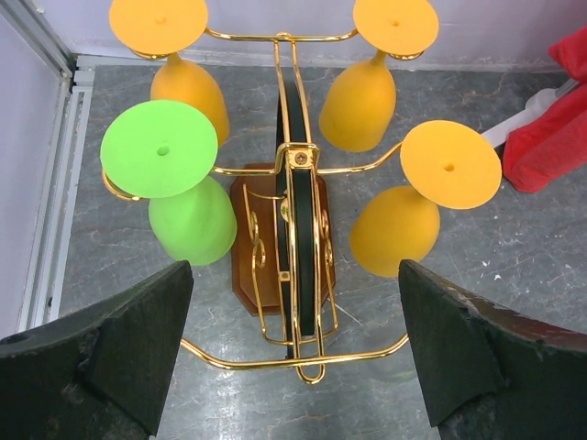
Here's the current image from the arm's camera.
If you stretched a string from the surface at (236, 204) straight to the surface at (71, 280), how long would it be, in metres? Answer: 0.240 m
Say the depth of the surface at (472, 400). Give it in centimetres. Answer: 8.6 cm
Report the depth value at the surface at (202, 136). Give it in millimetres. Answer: 242 mm
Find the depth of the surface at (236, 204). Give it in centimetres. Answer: 50.6 cm
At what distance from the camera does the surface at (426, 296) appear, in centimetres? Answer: 11.5 cm
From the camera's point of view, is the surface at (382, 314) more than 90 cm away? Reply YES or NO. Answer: NO
